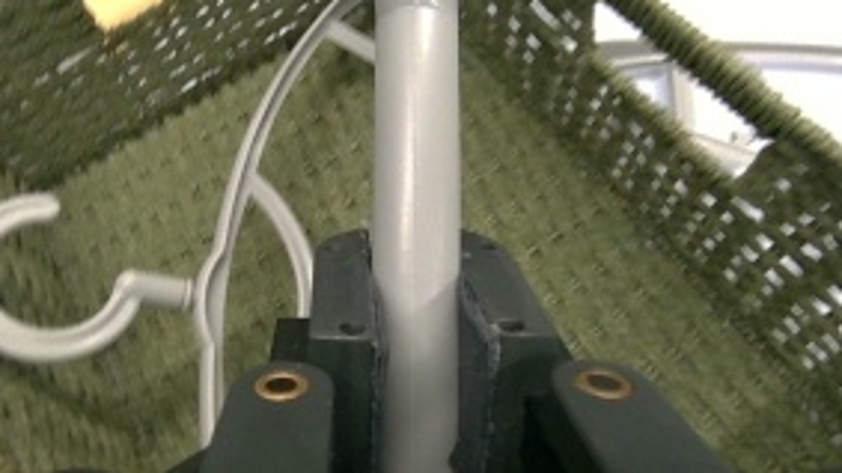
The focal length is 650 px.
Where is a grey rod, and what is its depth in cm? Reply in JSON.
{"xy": [415, 227], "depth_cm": 9.4}
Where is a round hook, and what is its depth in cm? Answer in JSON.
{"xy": [40, 343], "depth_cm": 21.3}
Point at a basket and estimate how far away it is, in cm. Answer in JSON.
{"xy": [772, 284], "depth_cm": 23.7}
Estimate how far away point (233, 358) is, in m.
0.302
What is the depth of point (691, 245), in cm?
27.2
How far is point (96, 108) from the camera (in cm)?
33.8
